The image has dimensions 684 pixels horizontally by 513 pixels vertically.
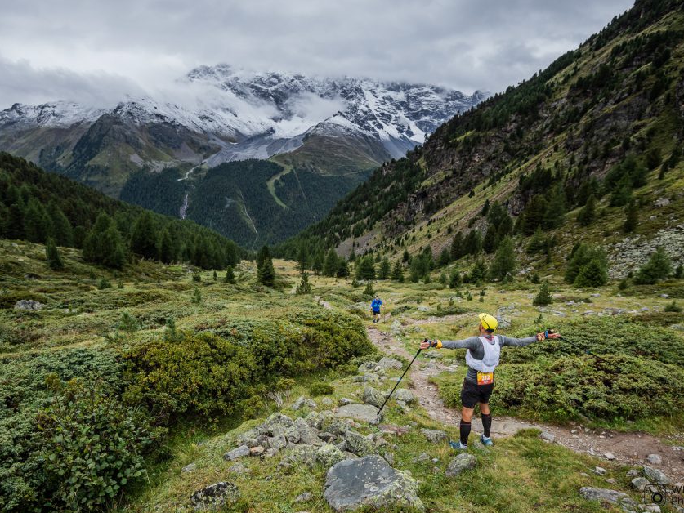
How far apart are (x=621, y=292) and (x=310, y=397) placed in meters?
31.1

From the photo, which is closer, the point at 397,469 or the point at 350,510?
the point at 350,510

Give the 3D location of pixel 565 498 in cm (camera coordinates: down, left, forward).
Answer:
(479, -438, 672)

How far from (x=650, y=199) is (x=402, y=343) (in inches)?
2155

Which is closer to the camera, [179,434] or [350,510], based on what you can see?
[350,510]

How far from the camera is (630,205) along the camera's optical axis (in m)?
50.5

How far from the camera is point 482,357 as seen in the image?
339 inches

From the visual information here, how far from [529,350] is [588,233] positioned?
1986 inches

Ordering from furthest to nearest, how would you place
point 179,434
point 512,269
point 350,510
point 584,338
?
point 512,269 > point 584,338 > point 179,434 > point 350,510

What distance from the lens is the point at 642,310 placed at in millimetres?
21458

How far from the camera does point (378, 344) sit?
20.1m

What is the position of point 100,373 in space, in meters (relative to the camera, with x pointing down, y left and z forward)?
(3.68, 7.59, 9.77)

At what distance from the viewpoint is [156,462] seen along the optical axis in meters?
8.39

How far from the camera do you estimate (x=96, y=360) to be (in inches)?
409

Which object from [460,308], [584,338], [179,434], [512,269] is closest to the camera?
[179,434]

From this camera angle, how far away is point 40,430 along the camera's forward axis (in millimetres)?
7011

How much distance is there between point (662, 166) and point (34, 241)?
121m

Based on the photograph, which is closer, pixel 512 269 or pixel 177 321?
pixel 177 321

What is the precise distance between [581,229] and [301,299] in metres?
50.5

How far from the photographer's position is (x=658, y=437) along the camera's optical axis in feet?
28.9

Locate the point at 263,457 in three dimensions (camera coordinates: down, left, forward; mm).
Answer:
(4929, 1960, 7912)

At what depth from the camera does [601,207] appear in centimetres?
5980

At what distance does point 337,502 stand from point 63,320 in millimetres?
19963
